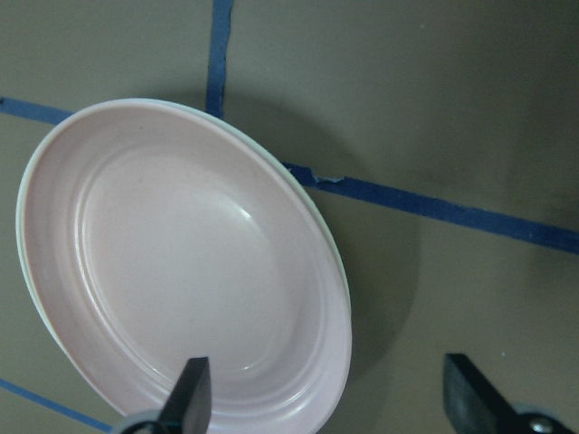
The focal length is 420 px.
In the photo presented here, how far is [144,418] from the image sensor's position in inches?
10.30

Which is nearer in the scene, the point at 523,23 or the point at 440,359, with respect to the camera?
the point at 523,23

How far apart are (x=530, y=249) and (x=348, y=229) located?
0.081 metres

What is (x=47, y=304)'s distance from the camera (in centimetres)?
26.2

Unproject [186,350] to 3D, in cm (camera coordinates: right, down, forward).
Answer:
(-6.5, 8.2, 26.1)

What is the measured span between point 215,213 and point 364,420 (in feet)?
0.490

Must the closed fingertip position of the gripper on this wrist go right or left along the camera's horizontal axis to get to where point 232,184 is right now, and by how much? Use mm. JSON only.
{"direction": "left", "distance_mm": 42}

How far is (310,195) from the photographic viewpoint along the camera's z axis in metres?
0.209

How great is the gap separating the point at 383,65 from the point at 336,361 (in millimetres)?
141

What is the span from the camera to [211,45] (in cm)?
20.0

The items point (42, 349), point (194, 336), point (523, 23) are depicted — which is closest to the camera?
point (523, 23)

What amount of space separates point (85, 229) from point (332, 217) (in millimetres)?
150

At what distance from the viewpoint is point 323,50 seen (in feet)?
0.606

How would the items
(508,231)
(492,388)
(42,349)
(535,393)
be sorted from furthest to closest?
(42,349) > (535,393) > (508,231) > (492,388)

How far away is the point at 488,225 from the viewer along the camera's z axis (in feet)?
0.618

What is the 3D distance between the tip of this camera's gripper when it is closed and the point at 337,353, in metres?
0.051

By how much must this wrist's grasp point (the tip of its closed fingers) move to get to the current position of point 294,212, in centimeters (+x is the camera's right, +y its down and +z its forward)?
(-1.1, -6.0, 3.4)

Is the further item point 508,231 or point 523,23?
point 508,231

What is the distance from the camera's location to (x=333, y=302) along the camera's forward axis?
0.678 ft

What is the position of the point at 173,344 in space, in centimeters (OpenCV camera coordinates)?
(-7.4, 7.9, 26.3)

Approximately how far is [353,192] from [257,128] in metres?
0.056

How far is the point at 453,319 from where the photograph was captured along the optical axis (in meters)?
0.209

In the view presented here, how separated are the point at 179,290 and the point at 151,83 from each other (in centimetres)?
11.7

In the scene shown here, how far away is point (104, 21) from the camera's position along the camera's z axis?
0.698ft

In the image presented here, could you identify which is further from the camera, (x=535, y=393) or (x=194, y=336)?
(x=194, y=336)

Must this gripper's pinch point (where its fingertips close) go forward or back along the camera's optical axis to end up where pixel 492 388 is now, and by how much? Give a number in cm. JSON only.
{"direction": "back", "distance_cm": 3.7}

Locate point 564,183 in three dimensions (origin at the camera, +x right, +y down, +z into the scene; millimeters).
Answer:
(113, -15, 173)
